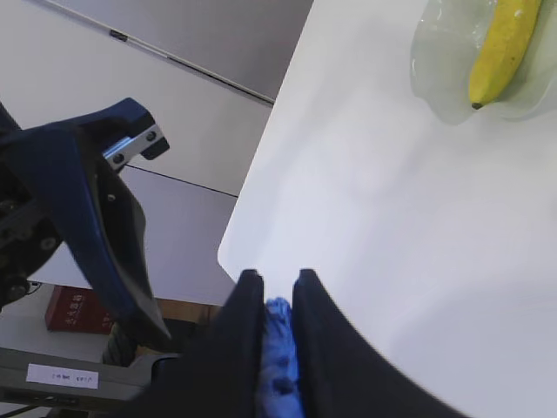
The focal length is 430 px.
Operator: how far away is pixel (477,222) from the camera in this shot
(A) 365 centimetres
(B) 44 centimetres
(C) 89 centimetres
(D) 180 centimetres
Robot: B
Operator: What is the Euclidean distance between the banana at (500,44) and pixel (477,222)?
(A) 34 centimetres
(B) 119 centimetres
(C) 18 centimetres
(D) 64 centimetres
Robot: C
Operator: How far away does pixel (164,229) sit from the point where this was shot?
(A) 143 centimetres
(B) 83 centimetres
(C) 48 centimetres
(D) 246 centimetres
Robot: A
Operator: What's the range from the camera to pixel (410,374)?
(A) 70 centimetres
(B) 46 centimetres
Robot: B
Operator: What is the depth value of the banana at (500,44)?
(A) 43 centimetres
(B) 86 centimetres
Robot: A
